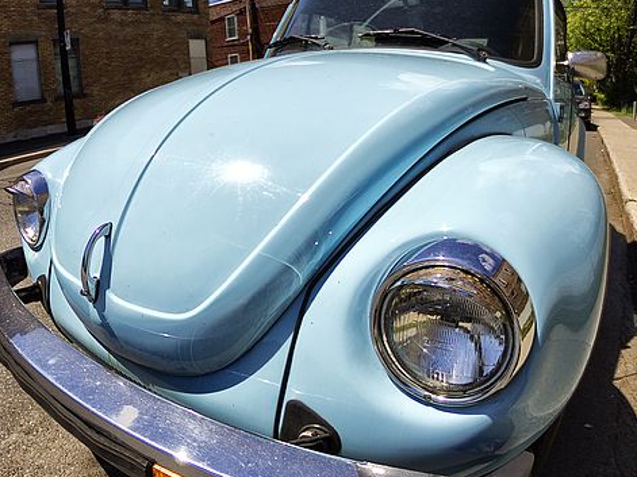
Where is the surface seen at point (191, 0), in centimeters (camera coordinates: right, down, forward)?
(-535, -968, 2488)

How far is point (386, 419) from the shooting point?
1.36 meters

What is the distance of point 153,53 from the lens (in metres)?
23.4

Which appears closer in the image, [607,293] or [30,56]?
[607,293]

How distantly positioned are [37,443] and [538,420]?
6.53ft

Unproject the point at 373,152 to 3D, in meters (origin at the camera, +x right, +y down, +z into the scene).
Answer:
(0.14, -0.23, 1.66)

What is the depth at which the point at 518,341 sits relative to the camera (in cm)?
134

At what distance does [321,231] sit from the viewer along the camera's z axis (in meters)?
1.53

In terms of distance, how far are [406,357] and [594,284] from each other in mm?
583

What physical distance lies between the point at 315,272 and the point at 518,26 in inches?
87.8

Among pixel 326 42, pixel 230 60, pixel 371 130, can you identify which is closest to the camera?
pixel 371 130

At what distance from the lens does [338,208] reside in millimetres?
1563

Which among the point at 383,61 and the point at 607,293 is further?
the point at 607,293

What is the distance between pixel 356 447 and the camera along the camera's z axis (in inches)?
54.1

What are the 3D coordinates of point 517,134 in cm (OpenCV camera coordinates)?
(72, -37, 239)

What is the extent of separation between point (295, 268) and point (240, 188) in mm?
274

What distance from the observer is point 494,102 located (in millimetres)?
2206

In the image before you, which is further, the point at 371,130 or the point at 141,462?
the point at 371,130

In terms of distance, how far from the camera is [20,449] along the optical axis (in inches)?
89.7

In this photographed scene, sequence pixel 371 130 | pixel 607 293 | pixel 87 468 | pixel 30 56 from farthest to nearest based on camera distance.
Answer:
1. pixel 30 56
2. pixel 607 293
3. pixel 87 468
4. pixel 371 130

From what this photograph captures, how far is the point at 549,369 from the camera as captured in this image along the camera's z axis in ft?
4.75

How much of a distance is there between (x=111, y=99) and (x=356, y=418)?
22803 mm

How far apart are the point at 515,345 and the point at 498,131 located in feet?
3.53
